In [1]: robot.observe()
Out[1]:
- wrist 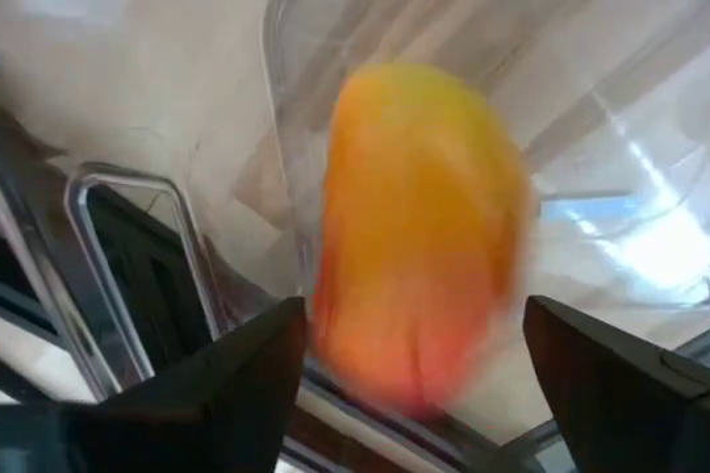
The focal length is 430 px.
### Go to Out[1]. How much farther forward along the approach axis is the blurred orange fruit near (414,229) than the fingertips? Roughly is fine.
Around 7 mm to go.

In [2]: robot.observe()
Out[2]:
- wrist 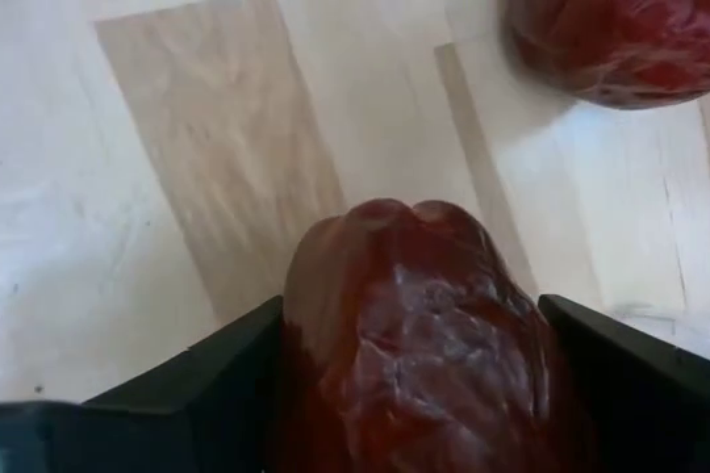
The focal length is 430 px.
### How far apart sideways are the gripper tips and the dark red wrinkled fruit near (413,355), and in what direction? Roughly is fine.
About 5 mm to the left.

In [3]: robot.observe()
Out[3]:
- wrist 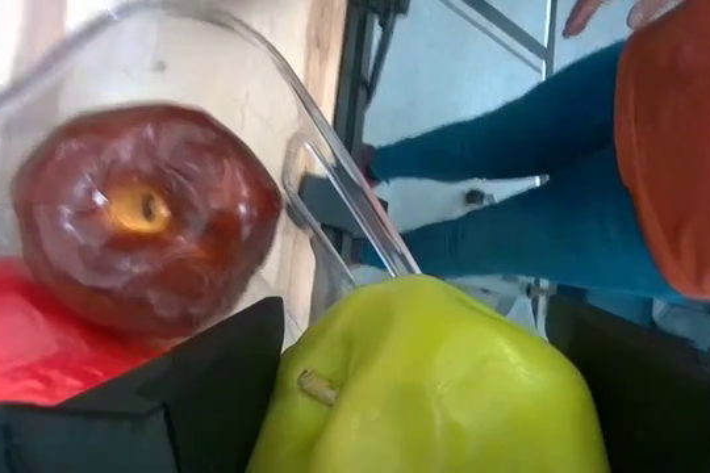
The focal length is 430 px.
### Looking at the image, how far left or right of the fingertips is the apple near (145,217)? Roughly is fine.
79 mm to the left.

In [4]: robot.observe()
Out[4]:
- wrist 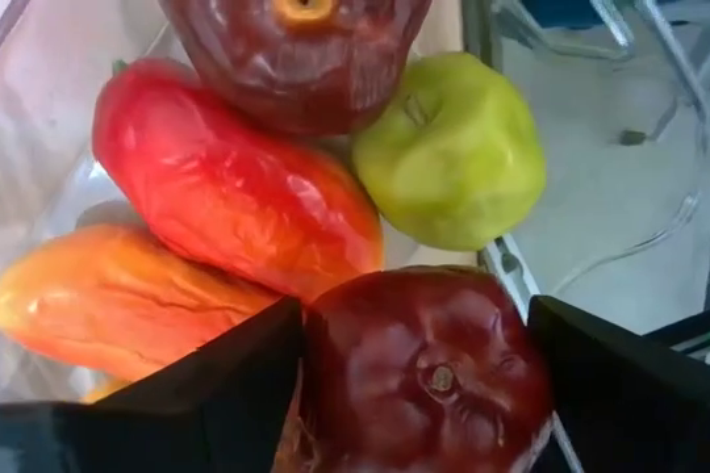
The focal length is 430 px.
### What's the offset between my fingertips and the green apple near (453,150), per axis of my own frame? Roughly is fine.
12 mm to the right, 36 mm up and 41 mm forward from the fingertips.

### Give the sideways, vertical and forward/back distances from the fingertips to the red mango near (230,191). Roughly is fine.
Estimate: 58 mm to the left, 25 mm up and 33 mm forward.

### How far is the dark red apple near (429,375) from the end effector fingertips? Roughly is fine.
About 28 mm from the dark red apple near (429,375).

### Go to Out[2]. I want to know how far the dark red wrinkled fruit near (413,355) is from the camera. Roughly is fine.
It's about 72 mm away.

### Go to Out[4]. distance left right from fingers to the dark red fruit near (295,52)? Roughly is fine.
Just about 33 mm to the left.

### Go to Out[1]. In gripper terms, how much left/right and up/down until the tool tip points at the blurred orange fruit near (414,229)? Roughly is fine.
Move 2 mm to the left and 21 mm up to align with the blurred orange fruit near (414,229).

